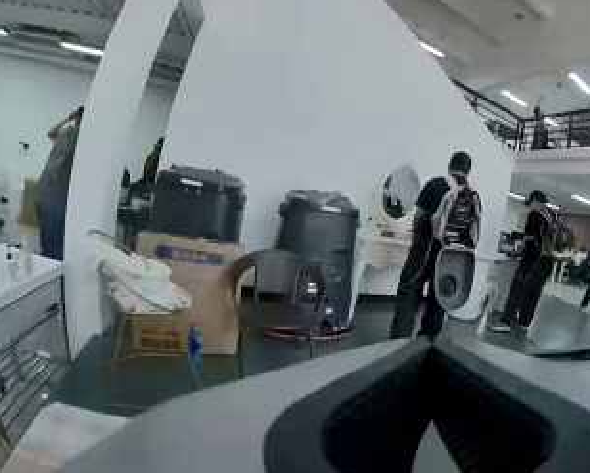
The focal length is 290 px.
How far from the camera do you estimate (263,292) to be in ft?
6.074

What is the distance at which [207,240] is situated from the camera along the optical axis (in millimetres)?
1746

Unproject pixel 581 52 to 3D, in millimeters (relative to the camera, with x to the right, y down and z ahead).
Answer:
(5104, -3606, 2947)

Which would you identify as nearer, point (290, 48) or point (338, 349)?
point (338, 349)

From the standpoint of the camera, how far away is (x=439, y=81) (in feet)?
8.487

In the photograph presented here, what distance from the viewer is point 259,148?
251.1 cm

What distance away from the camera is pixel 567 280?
18.975 feet

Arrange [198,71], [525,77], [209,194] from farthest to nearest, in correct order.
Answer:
[525,77] → [198,71] → [209,194]

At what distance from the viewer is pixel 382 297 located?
304.0cm

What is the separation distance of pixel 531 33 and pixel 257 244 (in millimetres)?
7052

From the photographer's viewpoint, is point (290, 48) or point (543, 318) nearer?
point (290, 48)

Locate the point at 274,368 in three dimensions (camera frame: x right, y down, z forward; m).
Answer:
(-0.150, 0.768, 1.740)

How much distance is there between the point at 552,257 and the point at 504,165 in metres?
1.606

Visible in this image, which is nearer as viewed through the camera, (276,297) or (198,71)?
(276,297)

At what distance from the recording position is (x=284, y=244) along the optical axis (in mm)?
2038

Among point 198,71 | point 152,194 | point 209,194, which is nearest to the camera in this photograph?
point 209,194

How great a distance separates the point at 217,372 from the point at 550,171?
18.163 feet

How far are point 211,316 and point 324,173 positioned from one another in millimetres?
1519

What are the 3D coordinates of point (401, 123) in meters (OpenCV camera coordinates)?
(0.999, -1.140, 2.622)

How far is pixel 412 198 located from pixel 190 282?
7.004ft

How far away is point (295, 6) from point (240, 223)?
1976 millimetres

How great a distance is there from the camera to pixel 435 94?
8.551 ft

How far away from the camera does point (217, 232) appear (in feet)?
6.250
